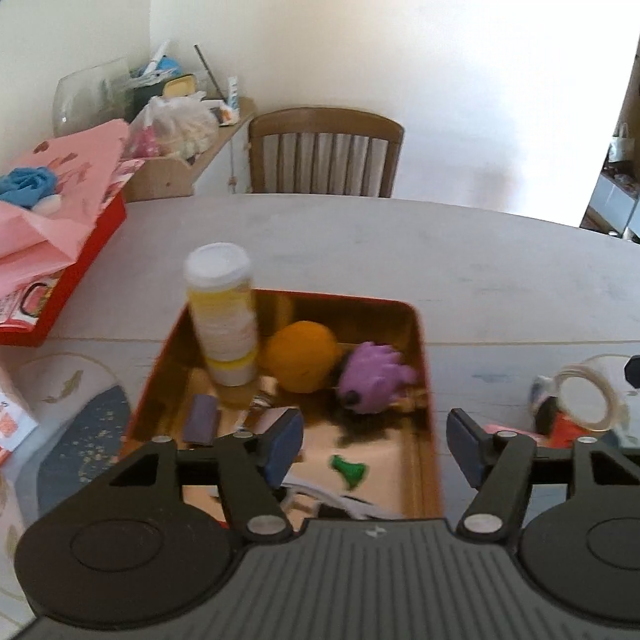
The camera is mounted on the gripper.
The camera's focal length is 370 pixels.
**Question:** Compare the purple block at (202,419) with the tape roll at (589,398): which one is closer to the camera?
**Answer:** the purple block

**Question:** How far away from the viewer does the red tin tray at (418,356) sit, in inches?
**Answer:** approximately 10.2in

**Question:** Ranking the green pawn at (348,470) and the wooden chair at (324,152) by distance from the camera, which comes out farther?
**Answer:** the wooden chair

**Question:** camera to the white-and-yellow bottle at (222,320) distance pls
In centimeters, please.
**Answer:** approximately 22.6cm

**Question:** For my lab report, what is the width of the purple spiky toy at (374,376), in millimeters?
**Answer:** approximately 54mm

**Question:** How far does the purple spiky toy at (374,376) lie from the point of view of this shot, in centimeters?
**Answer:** approximately 24.7cm

